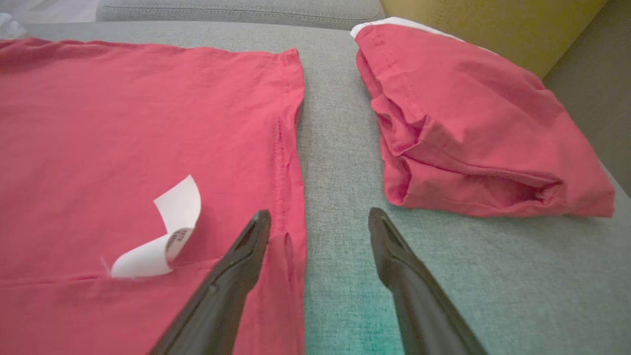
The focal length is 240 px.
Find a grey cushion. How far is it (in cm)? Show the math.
Location: (327, 14)
Opposite edges: (96, 14), (383, 14)
Apparent size = 383 - 96 = 287 px
True size ≈ 51.4 cm
Depth = focal length · true size / apparent size = 240 · 51.4 / 287 = 43.0 cm
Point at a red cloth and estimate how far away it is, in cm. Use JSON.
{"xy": [128, 116], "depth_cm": 16.1}
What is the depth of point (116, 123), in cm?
15.6
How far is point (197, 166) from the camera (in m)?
0.14
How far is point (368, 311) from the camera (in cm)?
11.5
